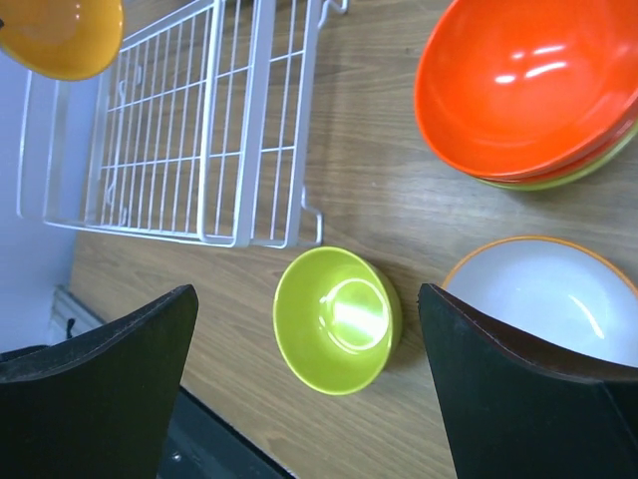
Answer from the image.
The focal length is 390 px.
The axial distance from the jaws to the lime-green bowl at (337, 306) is 10.1 cm.
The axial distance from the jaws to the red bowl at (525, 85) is 11.0 cm.
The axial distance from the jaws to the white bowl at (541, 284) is 5.7 cm.
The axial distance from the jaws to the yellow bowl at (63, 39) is 23.7 cm.
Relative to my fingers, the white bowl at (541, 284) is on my right.
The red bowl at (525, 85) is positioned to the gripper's right.
